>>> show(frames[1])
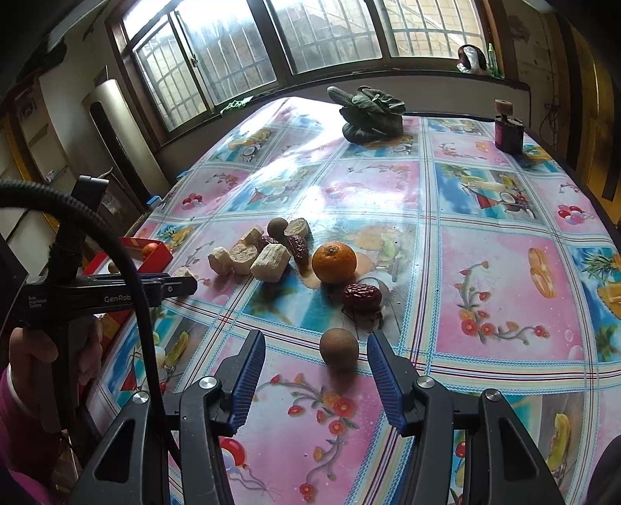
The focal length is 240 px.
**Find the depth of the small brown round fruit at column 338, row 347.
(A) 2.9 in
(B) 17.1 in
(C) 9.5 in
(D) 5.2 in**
D

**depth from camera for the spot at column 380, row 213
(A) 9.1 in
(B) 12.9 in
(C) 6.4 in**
A

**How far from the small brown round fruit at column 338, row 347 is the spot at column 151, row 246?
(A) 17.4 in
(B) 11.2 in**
B

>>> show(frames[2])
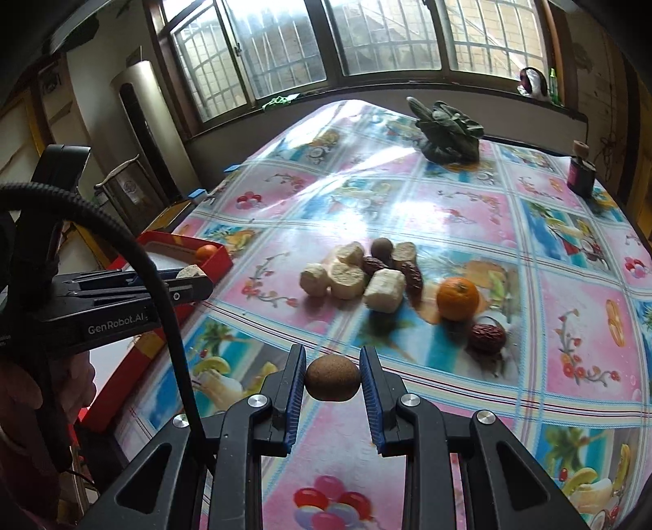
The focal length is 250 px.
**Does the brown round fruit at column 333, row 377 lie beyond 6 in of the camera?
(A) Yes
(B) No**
B

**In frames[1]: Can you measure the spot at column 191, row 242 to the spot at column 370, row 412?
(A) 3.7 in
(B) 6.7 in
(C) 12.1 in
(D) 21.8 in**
C

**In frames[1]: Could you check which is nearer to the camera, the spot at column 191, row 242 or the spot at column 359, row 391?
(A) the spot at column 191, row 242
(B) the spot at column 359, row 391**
B

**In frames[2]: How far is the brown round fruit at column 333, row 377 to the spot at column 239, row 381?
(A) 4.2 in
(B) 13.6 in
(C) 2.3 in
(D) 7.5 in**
A

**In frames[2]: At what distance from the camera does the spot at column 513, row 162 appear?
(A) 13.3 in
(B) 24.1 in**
A

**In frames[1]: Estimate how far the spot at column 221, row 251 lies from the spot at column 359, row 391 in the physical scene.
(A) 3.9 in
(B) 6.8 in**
B

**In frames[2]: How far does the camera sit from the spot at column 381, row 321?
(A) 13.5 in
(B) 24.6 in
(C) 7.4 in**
C

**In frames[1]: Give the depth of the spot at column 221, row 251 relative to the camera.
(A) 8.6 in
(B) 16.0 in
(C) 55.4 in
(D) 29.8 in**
A

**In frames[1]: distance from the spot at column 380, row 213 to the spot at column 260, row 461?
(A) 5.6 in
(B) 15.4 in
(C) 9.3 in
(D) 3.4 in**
C

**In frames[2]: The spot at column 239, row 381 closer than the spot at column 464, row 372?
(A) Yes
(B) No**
B

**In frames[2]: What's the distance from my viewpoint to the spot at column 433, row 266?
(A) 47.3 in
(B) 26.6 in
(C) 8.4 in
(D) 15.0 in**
C

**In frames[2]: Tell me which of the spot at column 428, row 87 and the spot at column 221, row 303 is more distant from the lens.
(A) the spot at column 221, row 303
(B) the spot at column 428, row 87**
B

